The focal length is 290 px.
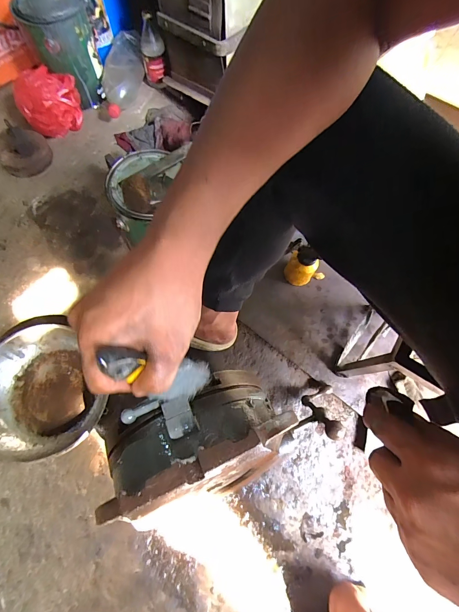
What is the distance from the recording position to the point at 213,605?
49.7 cm

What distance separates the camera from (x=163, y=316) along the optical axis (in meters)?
0.184

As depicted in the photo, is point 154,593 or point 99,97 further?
point 99,97

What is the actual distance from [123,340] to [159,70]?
1.192 meters

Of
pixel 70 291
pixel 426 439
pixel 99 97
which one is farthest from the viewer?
pixel 99 97

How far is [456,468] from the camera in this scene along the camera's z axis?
15.9 centimetres

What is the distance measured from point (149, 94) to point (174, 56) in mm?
199

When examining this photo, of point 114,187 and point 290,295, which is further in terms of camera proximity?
point 290,295

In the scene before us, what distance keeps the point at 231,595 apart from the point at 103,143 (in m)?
1.178

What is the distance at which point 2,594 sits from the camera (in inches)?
19.44

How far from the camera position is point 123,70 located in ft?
3.356

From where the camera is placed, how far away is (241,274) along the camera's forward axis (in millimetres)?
439

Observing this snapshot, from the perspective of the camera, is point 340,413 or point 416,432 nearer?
point 416,432

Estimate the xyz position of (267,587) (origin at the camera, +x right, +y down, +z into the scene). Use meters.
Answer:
(0.067, 0.499, 0.510)

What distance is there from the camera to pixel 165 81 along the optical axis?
1.013 m

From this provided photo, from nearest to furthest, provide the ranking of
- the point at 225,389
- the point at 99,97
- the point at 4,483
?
the point at 225,389
the point at 4,483
the point at 99,97

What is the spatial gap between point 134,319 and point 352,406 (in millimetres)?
574

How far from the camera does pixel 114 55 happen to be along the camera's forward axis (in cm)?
100.8

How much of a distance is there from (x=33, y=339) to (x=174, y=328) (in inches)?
22.79

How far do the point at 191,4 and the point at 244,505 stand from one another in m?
1.164

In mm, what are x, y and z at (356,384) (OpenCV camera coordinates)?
(269, 167, 617)

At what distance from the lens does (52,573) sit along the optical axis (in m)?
0.505

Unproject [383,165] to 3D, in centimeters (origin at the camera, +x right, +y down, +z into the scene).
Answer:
(16.0, -14.6, 30.5)
